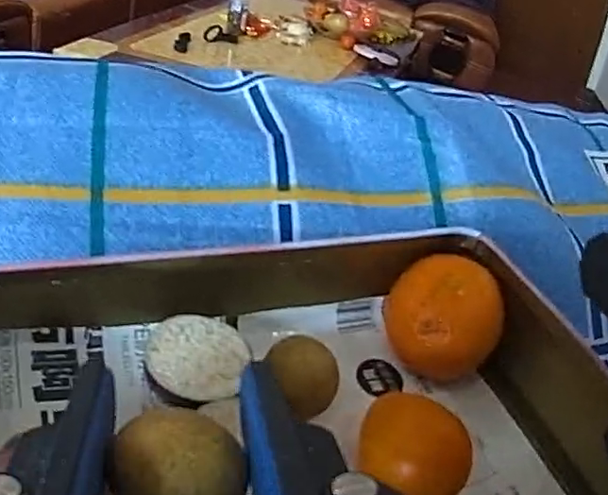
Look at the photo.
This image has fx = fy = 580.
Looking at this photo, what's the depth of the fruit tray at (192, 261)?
Around 0.180 meters

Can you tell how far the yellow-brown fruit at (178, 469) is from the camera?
Around 0.095 meters

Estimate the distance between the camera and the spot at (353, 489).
Around 0.079 meters

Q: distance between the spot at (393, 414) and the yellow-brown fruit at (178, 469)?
Around 0.089 meters

